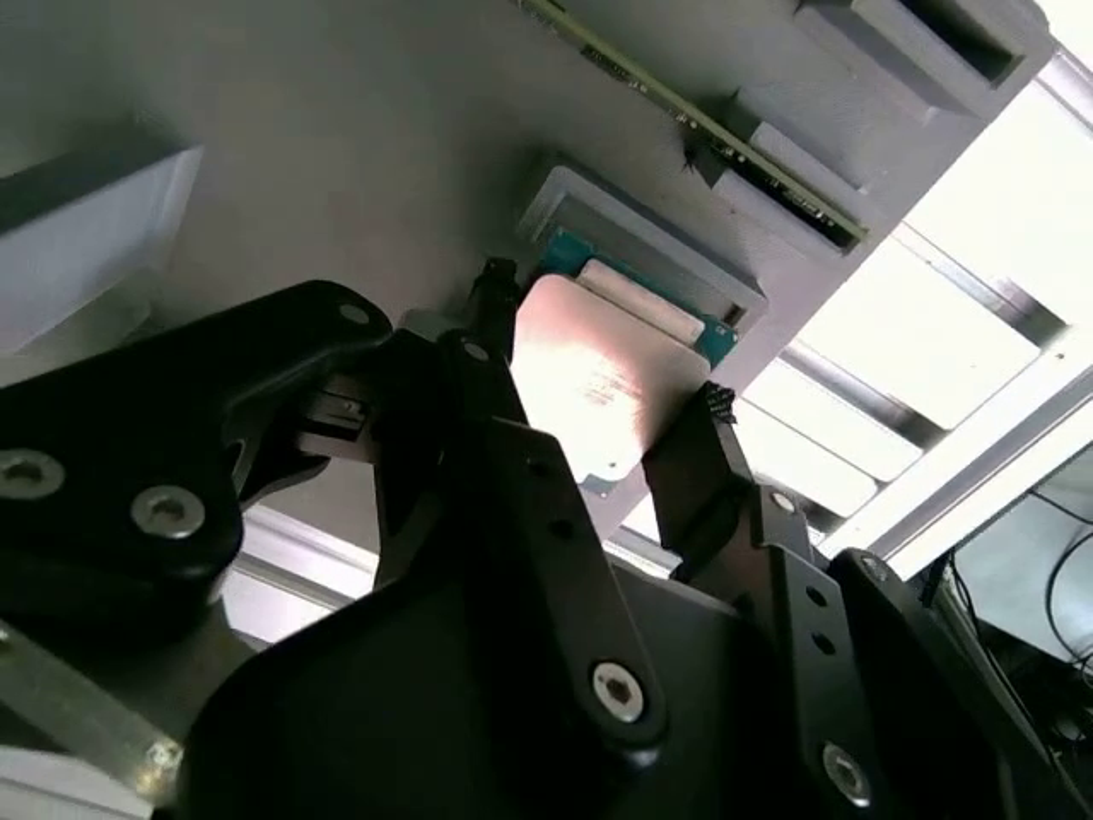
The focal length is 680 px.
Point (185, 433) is 9.6 centimetres above the tabletop.
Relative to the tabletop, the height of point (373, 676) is 11.7 centimetres.
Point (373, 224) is 0.0 centimetres above the tabletop.
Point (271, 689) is 12.1 centimetres above the tabletop.
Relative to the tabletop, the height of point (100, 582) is 11.6 centimetres.
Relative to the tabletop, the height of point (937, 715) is 10.6 centimetres.
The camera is 15.6 centimetres above the tabletop.
